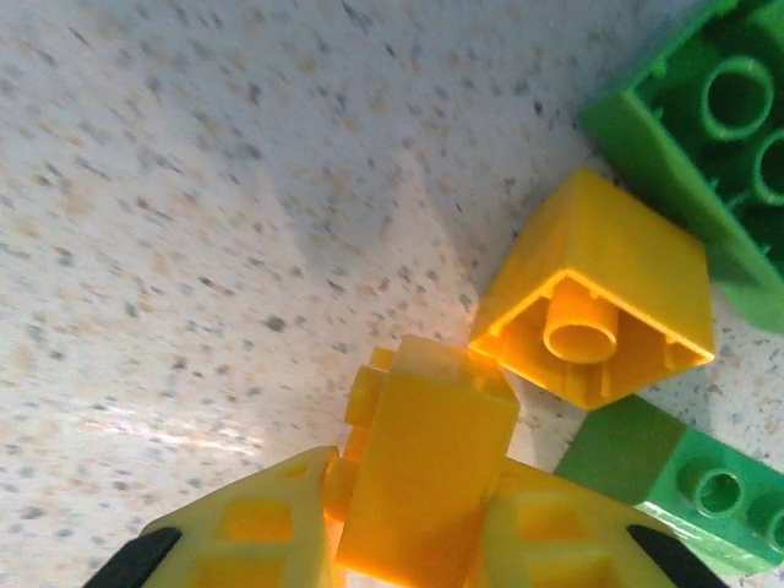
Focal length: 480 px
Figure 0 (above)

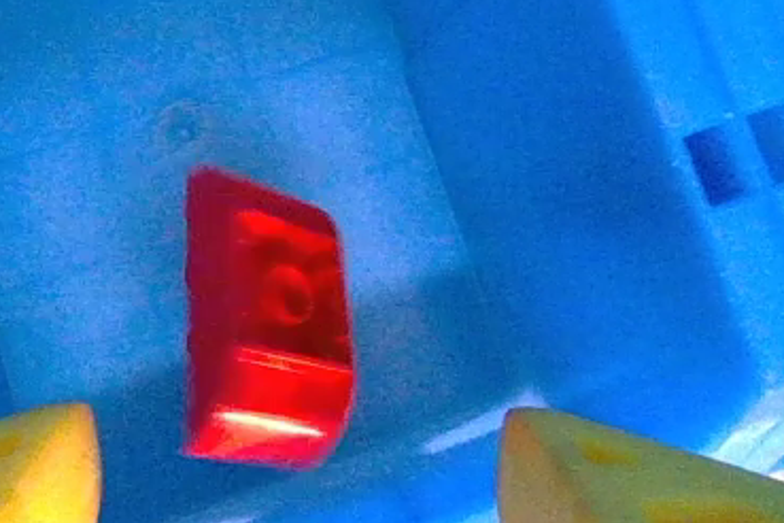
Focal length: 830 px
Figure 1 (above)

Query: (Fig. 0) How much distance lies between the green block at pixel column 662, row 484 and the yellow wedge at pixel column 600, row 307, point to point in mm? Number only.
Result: 34
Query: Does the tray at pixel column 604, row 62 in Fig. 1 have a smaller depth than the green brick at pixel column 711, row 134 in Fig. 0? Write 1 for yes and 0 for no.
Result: 0
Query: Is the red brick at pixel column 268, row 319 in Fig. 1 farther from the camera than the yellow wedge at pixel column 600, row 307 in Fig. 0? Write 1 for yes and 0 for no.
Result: 1
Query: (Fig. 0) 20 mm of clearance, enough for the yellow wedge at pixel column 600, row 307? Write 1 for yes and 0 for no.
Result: 0
